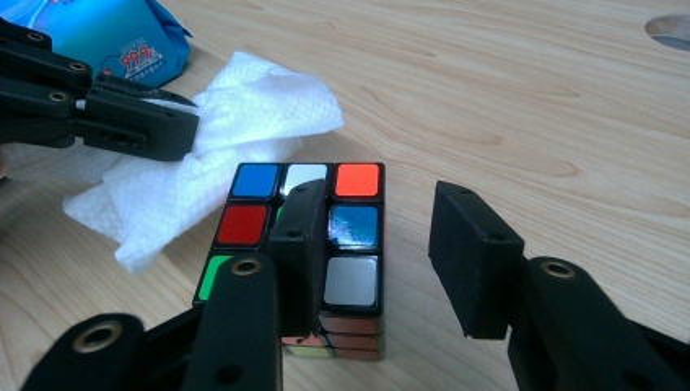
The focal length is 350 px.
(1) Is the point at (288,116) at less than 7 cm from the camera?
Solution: No.
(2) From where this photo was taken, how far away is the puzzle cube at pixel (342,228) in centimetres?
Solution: 9.7
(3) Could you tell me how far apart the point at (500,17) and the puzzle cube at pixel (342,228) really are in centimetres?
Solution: 27.1
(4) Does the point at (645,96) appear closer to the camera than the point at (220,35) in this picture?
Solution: Yes.
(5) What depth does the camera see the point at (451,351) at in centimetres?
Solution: 13.9
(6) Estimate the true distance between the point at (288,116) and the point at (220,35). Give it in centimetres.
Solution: 21.4
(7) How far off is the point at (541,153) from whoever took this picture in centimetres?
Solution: 19.4
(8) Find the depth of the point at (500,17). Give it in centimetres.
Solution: 28.2
